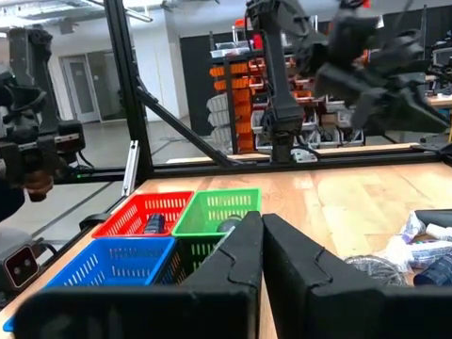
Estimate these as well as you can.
If a marble started at the blue tray located at (120, 262) and rolled straight toward the right edge of the photo, would it cross the photo's centre line? Answer in JSON.
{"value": "yes"}
With pixel columns counted from the left edge, is the red tray located at (126, 224)'s column minus the centre column positive or negative? Answer in JSON.
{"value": "negative"}
Which half of the photo would you search to find the part of the red tray located at (126, 224), right or left? Answer in JSON.
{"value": "left"}
From which side should air be blown at the blue tray located at (120, 262) to move it away from the photo's middle, left or right? Answer in JSON.
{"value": "right"}
